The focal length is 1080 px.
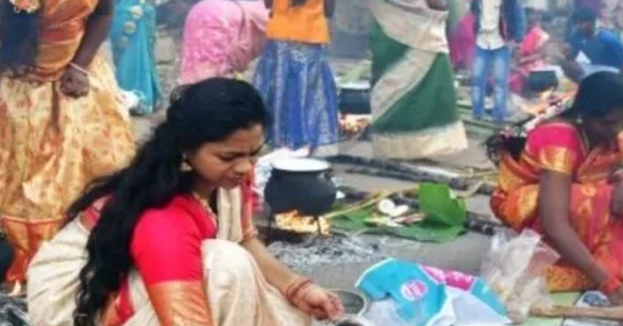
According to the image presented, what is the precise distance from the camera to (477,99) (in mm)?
11549

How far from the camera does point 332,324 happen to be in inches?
151

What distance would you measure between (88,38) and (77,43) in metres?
0.08

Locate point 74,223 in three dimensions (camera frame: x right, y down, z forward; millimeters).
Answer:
(-791, 204, 3664)

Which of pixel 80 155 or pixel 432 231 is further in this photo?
pixel 432 231

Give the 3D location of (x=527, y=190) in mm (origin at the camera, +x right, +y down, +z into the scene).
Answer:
(1043, 132, 5142)

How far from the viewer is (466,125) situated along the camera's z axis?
35.7 ft

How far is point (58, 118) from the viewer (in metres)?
5.29

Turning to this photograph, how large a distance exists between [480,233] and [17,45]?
9.41ft

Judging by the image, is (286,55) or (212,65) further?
(212,65)

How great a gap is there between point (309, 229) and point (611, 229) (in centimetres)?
194

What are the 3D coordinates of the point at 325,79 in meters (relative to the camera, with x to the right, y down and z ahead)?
(0.12, -0.67, 8.71)

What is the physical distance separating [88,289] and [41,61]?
6.67 feet

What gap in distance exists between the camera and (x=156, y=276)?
10.5 ft

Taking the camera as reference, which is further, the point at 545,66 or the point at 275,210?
the point at 545,66

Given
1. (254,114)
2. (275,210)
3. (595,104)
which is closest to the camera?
(254,114)

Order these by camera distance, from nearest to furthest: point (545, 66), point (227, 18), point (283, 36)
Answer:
point (283, 36), point (227, 18), point (545, 66)

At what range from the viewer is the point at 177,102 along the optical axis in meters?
3.43

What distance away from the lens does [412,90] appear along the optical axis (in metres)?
8.89

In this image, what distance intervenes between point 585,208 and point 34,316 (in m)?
2.63

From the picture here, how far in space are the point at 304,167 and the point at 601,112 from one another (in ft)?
6.10

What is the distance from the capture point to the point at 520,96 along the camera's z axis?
1270 centimetres

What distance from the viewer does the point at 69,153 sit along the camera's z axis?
5.28 metres
